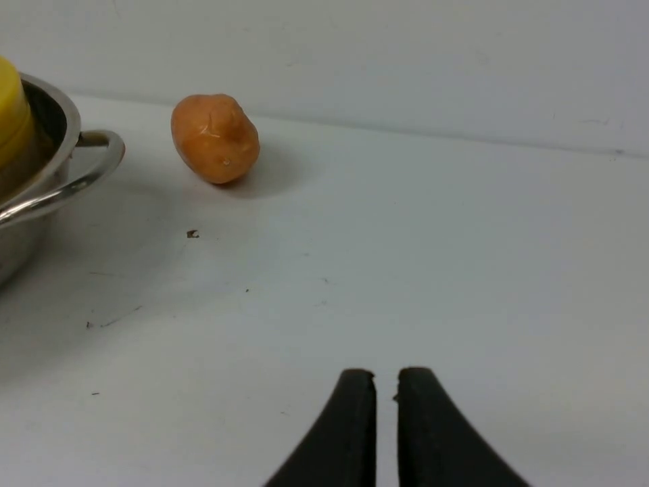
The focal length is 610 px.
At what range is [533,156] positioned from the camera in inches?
21.52

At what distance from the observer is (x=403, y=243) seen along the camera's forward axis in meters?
0.428

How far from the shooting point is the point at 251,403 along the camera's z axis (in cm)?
31.0

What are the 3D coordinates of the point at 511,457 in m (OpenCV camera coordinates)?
(0.088, 0.101, 0.283)

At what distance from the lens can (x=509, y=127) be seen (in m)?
0.565

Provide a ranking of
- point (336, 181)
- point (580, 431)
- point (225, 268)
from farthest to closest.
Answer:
point (336, 181) > point (225, 268) > point (580, 431)

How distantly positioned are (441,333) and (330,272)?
0.086m

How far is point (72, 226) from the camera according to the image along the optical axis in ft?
1.435

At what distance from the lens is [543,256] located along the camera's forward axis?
41.8 centimetres

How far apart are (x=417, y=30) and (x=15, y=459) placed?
436mm

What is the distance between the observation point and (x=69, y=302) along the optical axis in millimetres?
371

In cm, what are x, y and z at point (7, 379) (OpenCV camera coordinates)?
(-15.9, 6.9, 32.2)

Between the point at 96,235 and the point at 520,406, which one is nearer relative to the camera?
the point at 520,406

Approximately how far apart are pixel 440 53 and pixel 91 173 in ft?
1.098

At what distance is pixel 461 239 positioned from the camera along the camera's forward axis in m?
0.434

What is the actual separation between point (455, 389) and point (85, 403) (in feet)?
0.609

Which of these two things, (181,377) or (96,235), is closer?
(181,377)

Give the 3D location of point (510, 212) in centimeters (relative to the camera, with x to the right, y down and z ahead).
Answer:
(14.3, -2.4, 46.6)

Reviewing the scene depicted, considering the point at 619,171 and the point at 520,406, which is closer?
the point at 520,406

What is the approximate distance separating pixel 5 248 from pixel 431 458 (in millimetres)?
318

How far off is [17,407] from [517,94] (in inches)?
17.89

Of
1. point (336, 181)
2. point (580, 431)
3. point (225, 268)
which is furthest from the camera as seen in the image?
point (336, 181)

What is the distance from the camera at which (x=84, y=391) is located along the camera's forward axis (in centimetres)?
31.6
